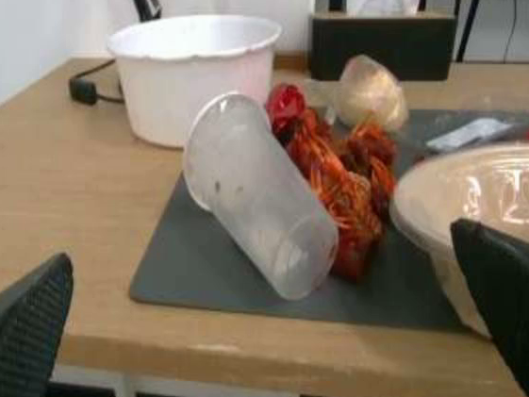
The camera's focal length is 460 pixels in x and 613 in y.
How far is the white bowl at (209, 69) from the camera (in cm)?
54.0
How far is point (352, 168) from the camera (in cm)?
47.1
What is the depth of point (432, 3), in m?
2.623
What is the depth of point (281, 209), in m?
0.317
